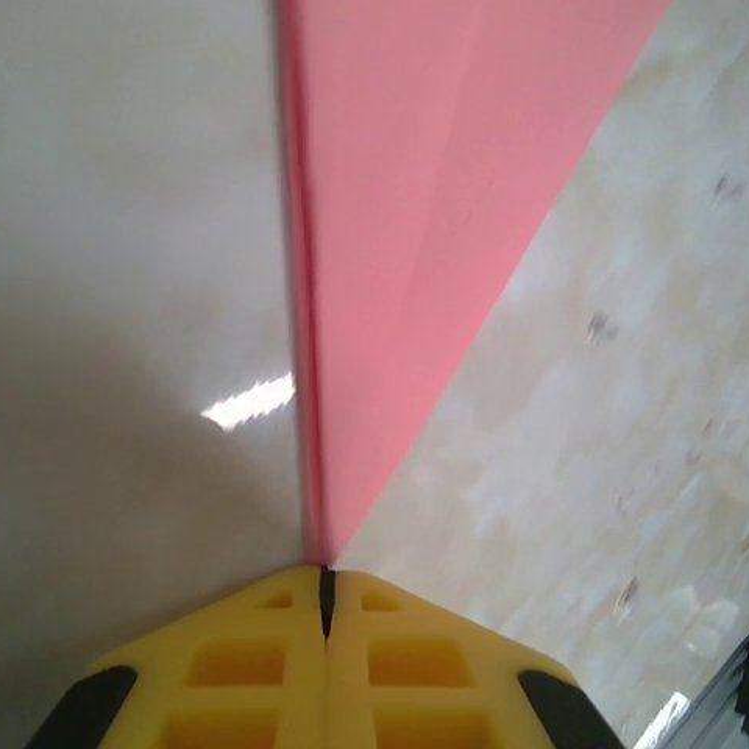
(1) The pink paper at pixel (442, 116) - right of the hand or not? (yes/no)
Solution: Yes
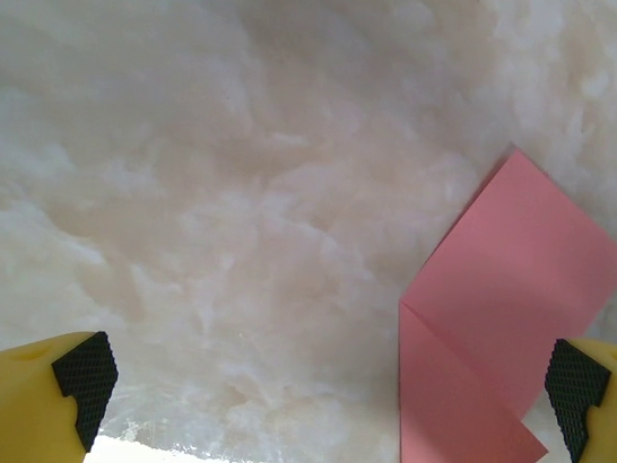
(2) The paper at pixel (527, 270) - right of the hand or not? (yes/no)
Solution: Yes
